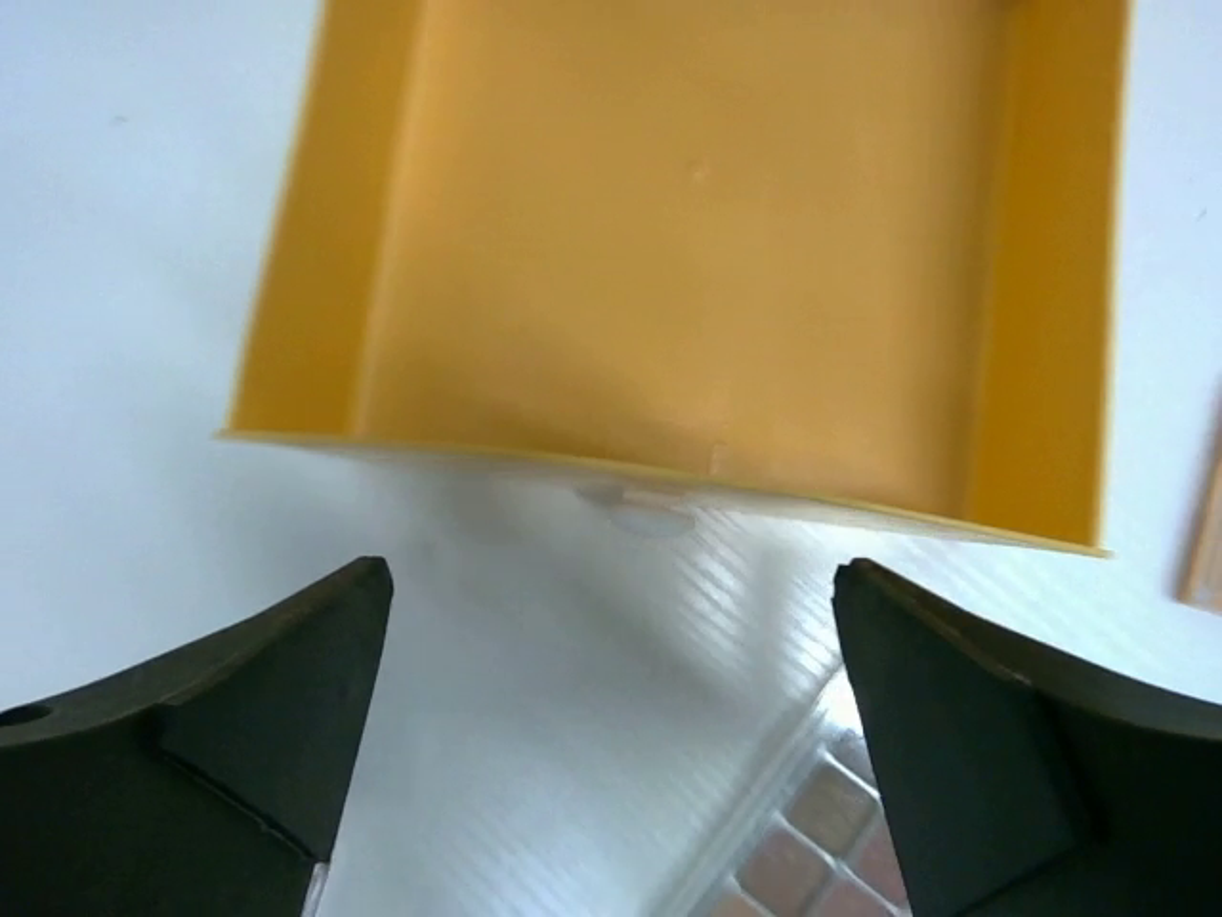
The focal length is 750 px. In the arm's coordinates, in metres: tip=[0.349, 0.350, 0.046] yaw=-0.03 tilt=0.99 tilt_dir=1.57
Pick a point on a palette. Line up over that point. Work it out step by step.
Palette: pixel (823, 858)
Where the gripper would land: (622, 575)
Error right in the picture ~ 0.053 m
Error up in the picture ~ -0.074 m
Picture right, in the arm's axes = (cos(yaw), sin(yaw)) = (cos(-0.03), sin(-0.03)) = (1.000, -0.030)
Picture up, in the arm's axes = (-sin(yaw), cos(yaw)) = (0.030, 1.000)
Move = error right * picture right + error up * picture up = 0.053 * (1.000, -0.030) + (-0.074) * (0.030, 1.000) = (0.051, -0.076) m
Goal = tip + move = (0.349, 0.350) + (0.051, -0.076) = (0.400, 0.274) m
Length of the move = sqrt(0.051**2 + (-0.076)**2) = 0.092 m
Lined up before moving (within 0.02 m)? 0.092 >= 0.02, so no
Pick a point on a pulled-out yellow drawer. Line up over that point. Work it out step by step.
Pulled-out yellow drawer: pixel (707, 211)
Where the gripper would land: (622, 575)
Error right in the picture ~ 0.026 m
Error up in the picture ~ 0.107 m
Picture right, in the arm's axes = (cos(yaw), sin(yaw)) = (cos(-0.03), sin(-0.03)) = (1.000, -0.030)
Picture up, in the arm's axes = (-sin(yaw), cos(yaw)) = (0.030, 1.000)
Move = error right * picture right + error up * picture up = 0.026 * (1.000, -0.030) + 0.107 * (0.030, 1.000) = (0.029, 0.106) m
Goal = tip + move = (0.349, 0.350) + (0.029, 0.106) = (0.378, 0.456) m
Length of the move = sqrt(0.029**2 + 0.106**2) = 0.110 m
Lined up before moving (within 0.02 m)? 0.110 >= 0.02, so no
